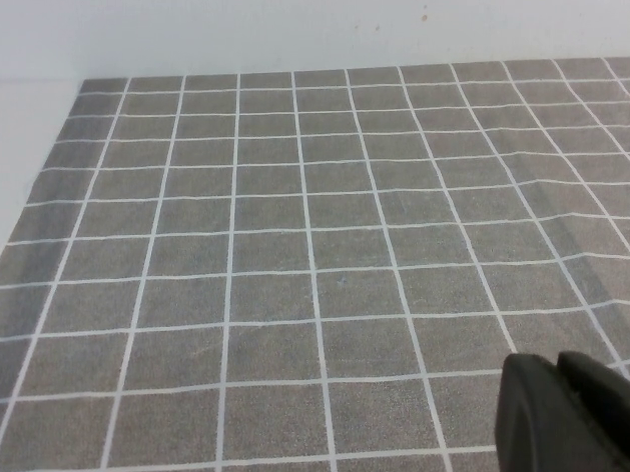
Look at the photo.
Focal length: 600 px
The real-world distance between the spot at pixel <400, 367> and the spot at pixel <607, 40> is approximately 44.9 cm.
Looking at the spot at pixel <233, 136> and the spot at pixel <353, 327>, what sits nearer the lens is the spot at pixel <353, 327>.
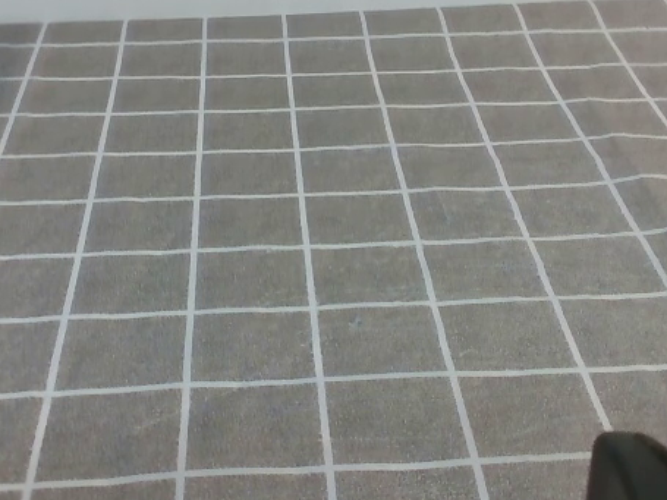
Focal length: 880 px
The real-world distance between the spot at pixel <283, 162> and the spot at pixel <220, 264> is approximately 8.6 cm.
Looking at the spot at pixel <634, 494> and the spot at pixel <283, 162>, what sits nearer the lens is the spot at pixel <634, 494>.
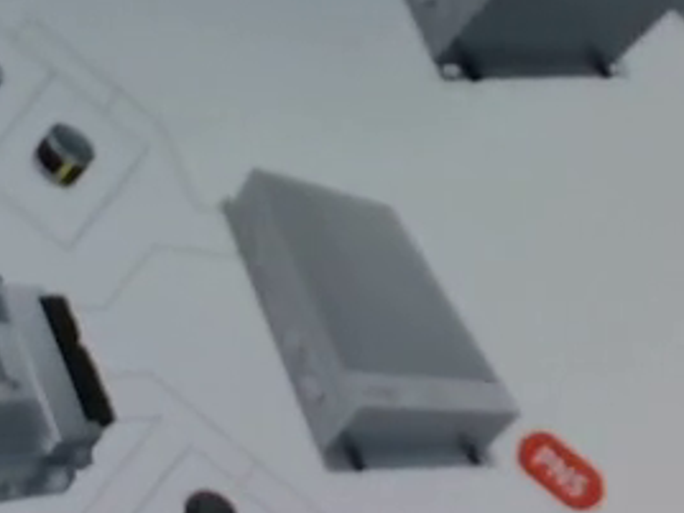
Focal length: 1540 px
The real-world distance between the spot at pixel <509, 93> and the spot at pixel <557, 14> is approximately 1.2 cm.
